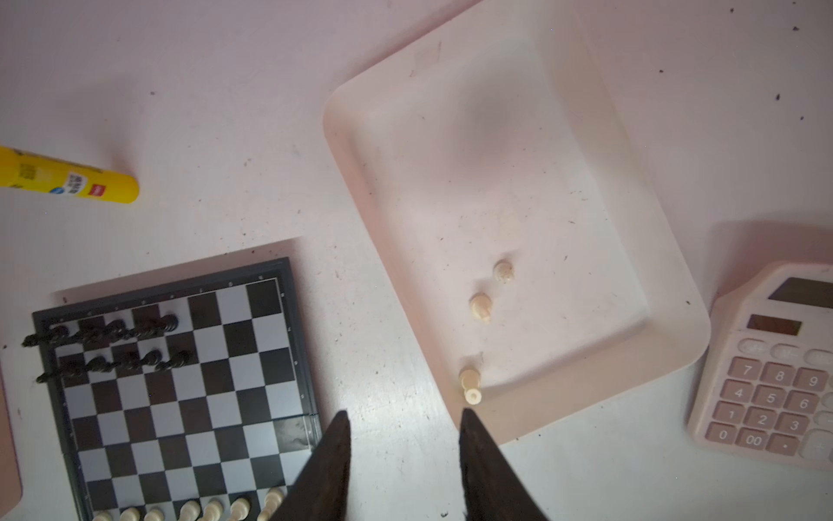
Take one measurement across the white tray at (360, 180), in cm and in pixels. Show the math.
Physical span ≈ 27.3 cm
Edge pixels: (430, 31), (596, 403)
Span in the image = √((596 - 430)² + (403 - 31)²) = 407 px
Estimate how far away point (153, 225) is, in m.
0.272
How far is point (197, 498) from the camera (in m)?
0.260
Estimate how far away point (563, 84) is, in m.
0.225
